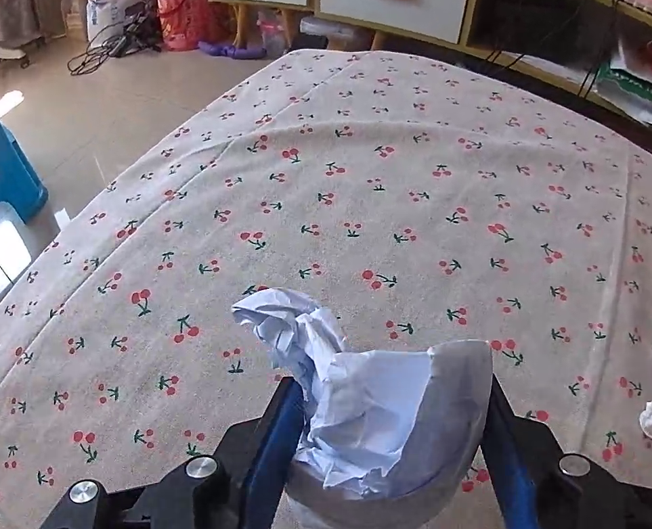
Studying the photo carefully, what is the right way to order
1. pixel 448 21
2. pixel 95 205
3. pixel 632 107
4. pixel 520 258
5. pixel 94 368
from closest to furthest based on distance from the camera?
pixel 94 368
pixel 520 258
pixel 95 205
pixel 632 107
pixel 448 21

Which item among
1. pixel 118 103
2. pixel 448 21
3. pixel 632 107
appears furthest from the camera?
pixel 118 103

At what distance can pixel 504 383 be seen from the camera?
7.40 inches

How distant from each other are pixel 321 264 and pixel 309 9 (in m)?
0.949

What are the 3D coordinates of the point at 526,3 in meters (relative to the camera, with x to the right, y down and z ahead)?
(0.396, -0.563, 0.680)

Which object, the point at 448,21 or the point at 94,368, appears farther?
the point at 448,21

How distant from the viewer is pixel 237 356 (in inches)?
8.00

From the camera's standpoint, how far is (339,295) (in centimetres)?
22.5

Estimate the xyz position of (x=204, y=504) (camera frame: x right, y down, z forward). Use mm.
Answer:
(-25, 45, 68)

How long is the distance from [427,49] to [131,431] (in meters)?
0.970

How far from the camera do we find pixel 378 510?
86 millimetres

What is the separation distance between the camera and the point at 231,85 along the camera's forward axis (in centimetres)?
110.4

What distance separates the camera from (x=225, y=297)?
0.226m

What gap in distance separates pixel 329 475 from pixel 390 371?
29mm

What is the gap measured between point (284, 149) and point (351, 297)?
0.145 m

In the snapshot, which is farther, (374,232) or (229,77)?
(229,77)

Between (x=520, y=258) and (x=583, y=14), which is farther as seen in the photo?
(x=583, y=14)

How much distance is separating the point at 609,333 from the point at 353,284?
0.154 metres

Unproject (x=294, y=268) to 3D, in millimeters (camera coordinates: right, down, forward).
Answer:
(-18, 2, 238)

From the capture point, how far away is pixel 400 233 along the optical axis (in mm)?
253

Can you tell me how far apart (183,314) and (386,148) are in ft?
0.626

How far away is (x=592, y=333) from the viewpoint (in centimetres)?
20.2

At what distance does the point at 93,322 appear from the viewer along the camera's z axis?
0.713 ft
